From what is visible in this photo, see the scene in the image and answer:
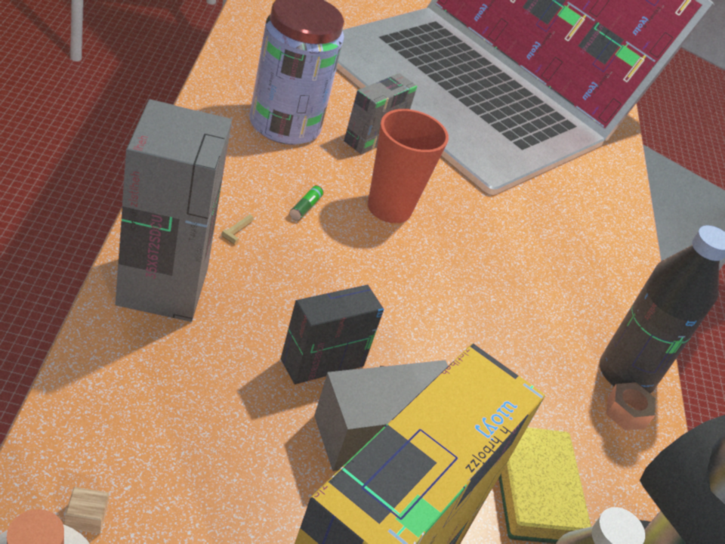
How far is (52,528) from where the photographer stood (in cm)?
52.7

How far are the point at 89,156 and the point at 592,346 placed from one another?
1637mm

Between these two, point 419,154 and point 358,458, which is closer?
point 358,458

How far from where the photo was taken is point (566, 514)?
76.7cm

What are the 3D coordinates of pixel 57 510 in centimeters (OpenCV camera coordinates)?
(-22.3, 17.4, 69.8)

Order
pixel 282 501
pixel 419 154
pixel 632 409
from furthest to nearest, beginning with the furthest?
pixel 419 154 → pixel 632 409 → pixel 282 501

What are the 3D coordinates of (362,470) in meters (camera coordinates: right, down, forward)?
(0.000, 0.113, 0.544)

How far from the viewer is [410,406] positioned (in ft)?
1.92

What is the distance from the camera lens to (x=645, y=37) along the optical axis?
1.20 meters

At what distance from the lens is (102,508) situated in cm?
68.5

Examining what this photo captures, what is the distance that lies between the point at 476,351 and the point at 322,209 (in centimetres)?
41.1

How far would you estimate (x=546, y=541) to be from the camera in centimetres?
77.1

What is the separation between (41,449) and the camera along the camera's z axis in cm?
73.0

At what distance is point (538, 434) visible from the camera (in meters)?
0.82

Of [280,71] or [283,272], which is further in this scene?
[280,71]

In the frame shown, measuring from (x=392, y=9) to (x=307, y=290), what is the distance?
59.3 centimetres

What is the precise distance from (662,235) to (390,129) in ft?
3.17

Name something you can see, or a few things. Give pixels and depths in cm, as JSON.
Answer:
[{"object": "bottle", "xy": [666, 313], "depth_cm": 84.4}, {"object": "box", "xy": [374, 109], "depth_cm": 104.8}]
